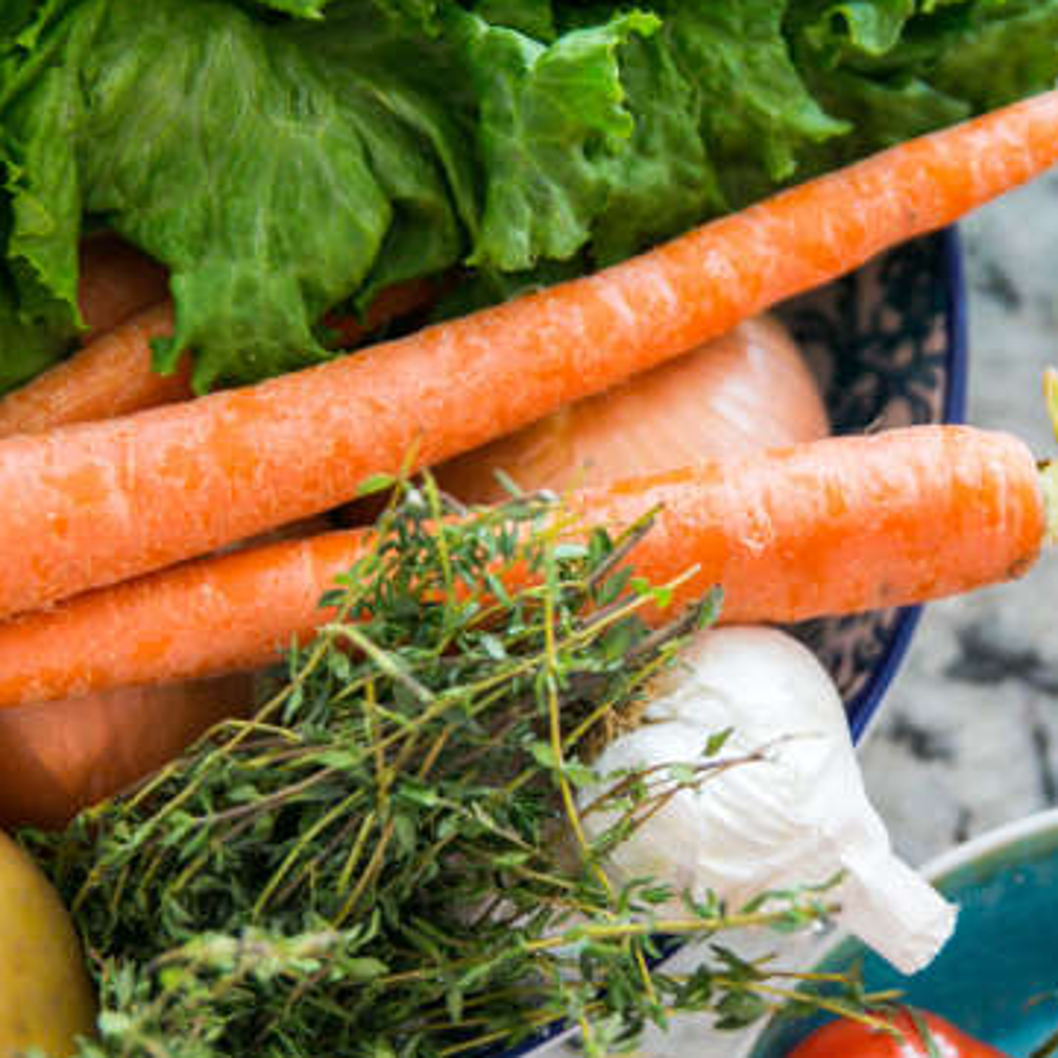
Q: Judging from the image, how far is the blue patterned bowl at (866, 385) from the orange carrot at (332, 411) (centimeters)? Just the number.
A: 10.5
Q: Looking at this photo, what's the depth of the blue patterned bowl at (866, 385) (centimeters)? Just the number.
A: 52.2
